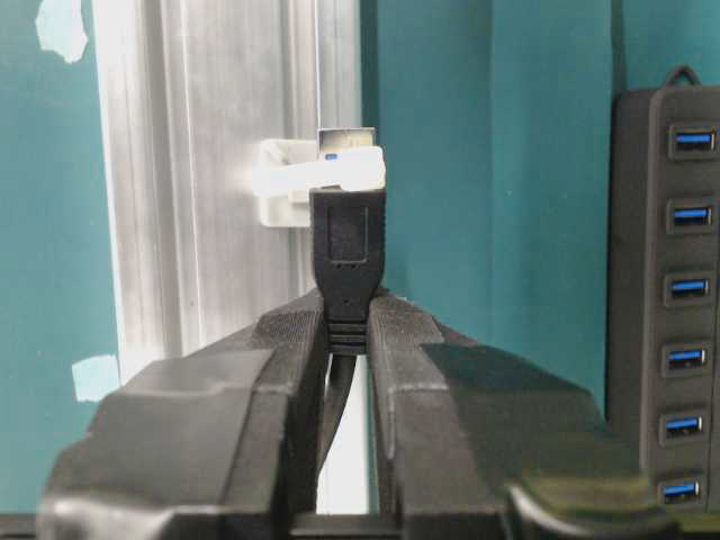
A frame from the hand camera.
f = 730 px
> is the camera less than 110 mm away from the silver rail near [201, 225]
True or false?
False.
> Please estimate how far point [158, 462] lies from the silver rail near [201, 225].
123 mm.
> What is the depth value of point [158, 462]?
67 mm.
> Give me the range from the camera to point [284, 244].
189 mm.
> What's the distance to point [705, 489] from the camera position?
224 mm.
